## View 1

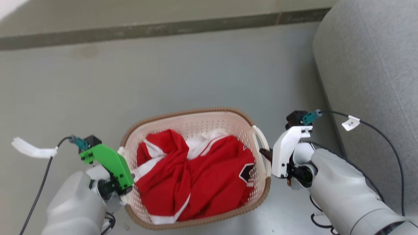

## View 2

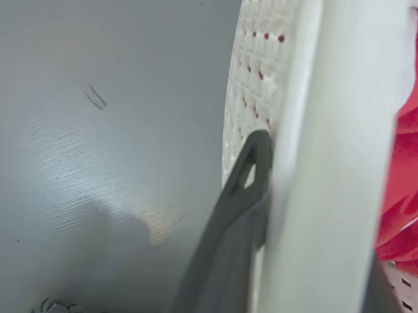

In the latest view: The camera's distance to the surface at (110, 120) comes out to 20.0 centimeters.
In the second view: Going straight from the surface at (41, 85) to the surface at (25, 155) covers 3.7 centimeters.
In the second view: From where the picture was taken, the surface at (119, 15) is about 18.1 centimeters away.
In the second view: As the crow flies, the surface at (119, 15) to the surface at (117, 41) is 1.3 centimeters.
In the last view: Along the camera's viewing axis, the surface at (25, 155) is 20.0 centimeters out.
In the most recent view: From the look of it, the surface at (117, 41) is 18.6 centimeters from the camera.
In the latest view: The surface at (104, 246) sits 22.9 centimeters from the camera.
